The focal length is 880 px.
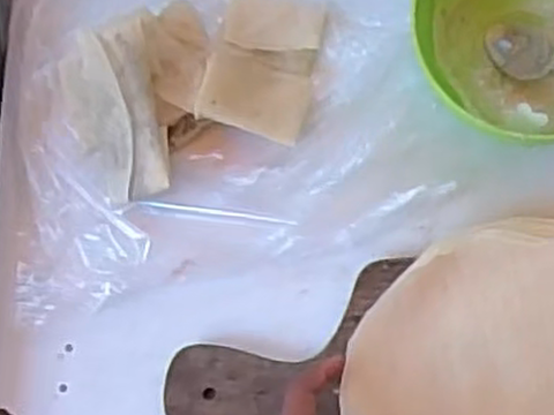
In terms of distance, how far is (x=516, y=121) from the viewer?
52.0 cm

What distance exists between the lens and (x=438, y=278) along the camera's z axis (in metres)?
0.545

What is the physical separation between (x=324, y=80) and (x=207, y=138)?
9.2cm

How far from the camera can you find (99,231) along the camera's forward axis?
602mm

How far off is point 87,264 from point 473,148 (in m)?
0.269

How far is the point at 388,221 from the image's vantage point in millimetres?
579

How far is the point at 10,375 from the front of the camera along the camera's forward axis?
1.964 ft

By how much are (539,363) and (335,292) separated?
5.39 inches

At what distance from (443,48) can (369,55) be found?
0.181ft

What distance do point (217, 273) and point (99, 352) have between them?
3.60 inches

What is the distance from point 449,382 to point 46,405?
0.849 feet

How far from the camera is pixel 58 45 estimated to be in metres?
0.627

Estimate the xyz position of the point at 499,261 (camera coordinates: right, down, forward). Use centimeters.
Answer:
(13.9, 3.3, 54.2)

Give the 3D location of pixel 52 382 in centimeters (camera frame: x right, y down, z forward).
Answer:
(-14.4, 11.3, 58.3)

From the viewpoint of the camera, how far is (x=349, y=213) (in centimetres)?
57.7

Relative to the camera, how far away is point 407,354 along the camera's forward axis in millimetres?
545

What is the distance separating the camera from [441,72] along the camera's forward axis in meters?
0.550

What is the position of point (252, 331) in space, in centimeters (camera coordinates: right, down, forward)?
(-1.6, 8.1, 57.7)
